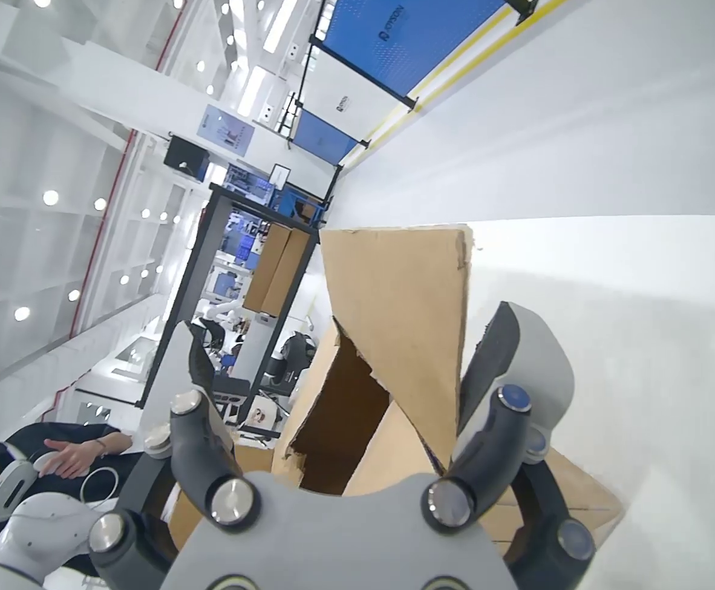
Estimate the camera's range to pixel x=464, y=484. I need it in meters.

0.06

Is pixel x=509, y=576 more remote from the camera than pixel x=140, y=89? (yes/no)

no

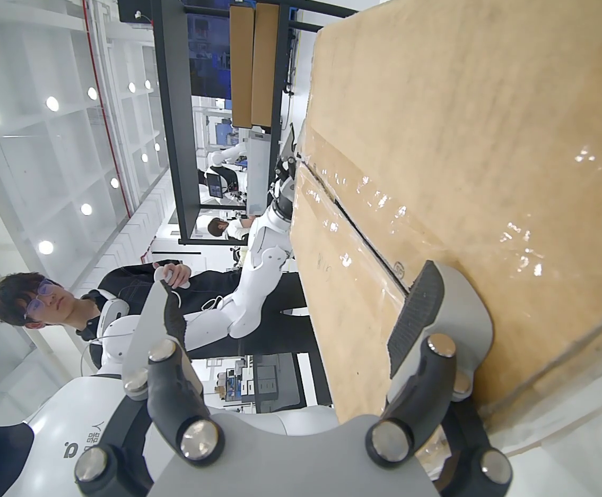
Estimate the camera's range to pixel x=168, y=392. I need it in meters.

0.06

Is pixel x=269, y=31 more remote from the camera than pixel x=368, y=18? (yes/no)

yes

